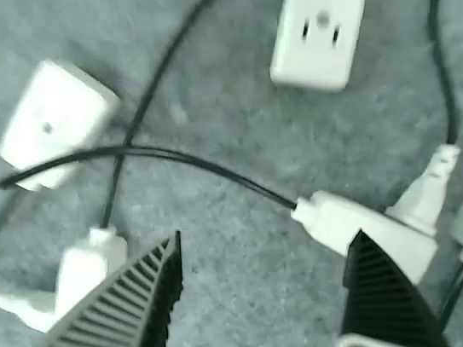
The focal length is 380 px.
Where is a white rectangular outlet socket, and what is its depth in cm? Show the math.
Pixel: (323, 5)
Edge pixels: (279, 19), (358, 34)
Size in pixels = sqrt((358 - 279)**2 + (34 - 19)**2) = 80 px
True size ~ 3.1 cm
Depth = focal length * true size / size in pixels = 380 * 3.1 / 80 = 14.7 cm
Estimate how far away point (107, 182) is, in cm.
18.5
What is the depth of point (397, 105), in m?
0.17
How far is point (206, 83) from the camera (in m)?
0.17
